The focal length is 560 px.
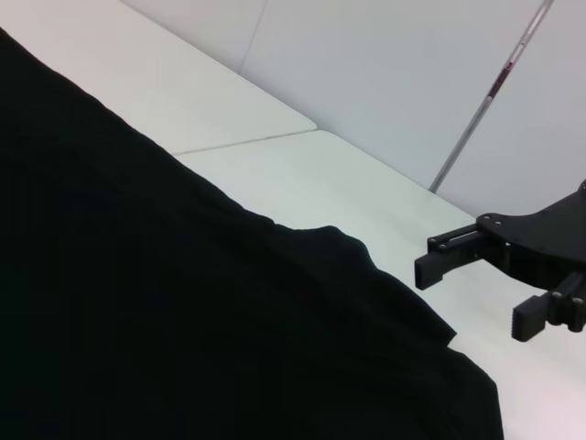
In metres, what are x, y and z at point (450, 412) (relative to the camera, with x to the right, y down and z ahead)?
(0.114, 0.131, 0.390)

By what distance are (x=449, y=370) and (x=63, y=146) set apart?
1.213ft

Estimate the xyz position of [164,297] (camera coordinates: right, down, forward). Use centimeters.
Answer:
(-8.1, 4.9, 37.0)

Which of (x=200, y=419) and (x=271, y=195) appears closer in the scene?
(x=200, y=419)

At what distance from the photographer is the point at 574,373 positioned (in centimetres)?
54.0

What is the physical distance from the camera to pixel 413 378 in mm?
405

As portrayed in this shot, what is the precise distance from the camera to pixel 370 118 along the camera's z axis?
0.870m

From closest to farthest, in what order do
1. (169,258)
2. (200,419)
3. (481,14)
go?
1. (200,419)
2. (169,258)
3. (481,14)

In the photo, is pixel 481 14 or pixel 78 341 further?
pixel 481 14

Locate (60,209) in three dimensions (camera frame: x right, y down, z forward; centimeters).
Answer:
(-16.4, -1.0, 40.9)

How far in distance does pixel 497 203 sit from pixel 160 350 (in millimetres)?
627

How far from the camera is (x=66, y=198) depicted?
42.3cm

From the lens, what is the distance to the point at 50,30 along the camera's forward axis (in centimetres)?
72.6

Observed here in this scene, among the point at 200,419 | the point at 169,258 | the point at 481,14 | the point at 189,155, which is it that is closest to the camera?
the point at 200,419

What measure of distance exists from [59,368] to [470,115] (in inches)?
26.68

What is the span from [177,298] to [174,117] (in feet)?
1.110

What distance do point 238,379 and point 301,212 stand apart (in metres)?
0.279

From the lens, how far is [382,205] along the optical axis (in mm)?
712

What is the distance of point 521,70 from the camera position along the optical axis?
0.760 m

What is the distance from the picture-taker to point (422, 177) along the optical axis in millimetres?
855

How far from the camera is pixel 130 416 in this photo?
284mm

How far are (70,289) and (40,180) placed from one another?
12.7 centimetres

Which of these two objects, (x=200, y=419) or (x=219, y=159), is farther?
(x=219, y=159)
